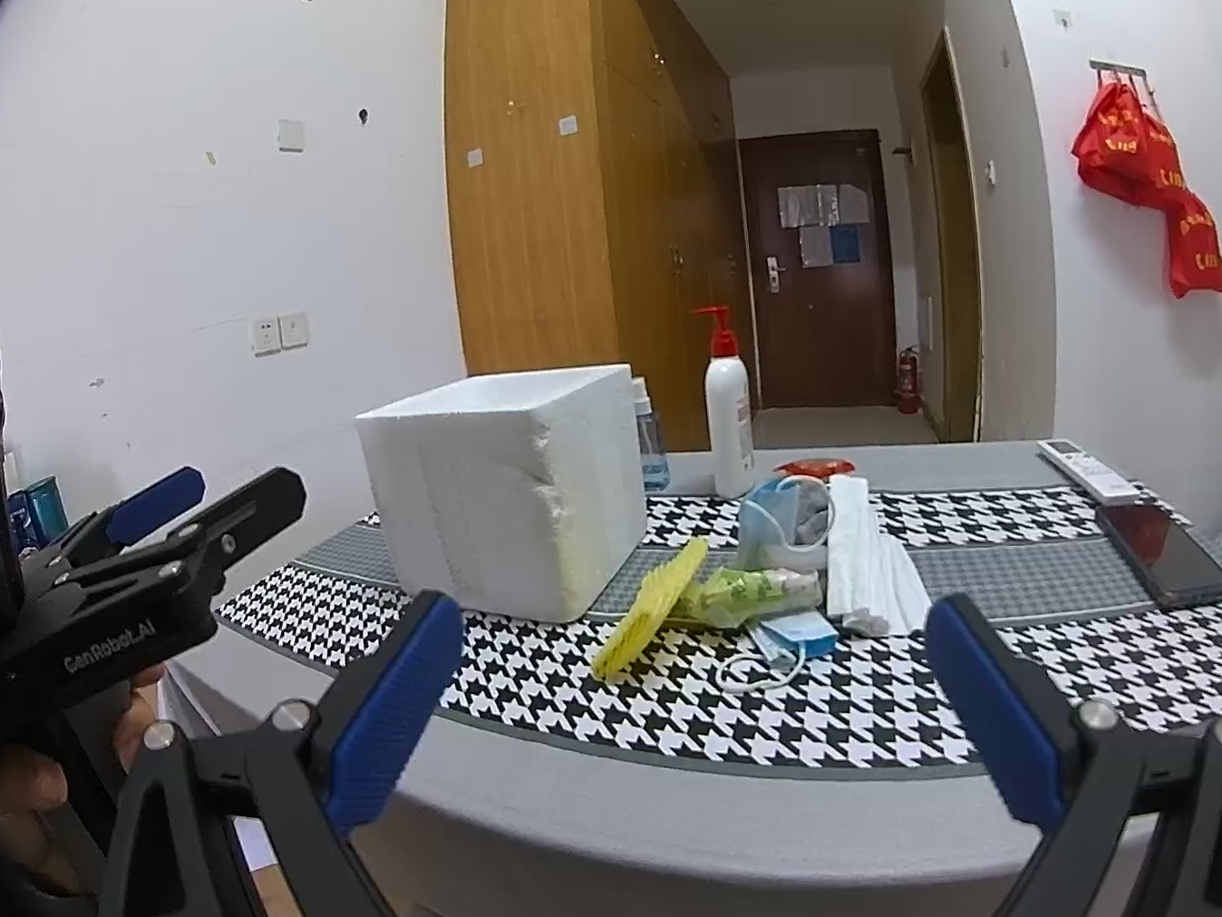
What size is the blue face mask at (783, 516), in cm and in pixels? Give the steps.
Physical size ≈ 6.1 cm
Endpoints: (782, 567), (785, 477)
Size in pixels = √((785 - 782)² + (567 - 477)²) = 90 px
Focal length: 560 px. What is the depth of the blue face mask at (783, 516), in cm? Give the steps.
Depth = focal length · physical size / size in pixels = 560 · 6.1 / 90 = 38.0 cm
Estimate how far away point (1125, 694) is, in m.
0.218
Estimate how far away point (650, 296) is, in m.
1.960
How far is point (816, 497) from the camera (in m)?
0.408
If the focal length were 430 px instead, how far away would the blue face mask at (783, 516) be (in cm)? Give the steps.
Depth = focal length · physical size / size in pixels = 430 · 6.1 / 90 = 29.1 cm
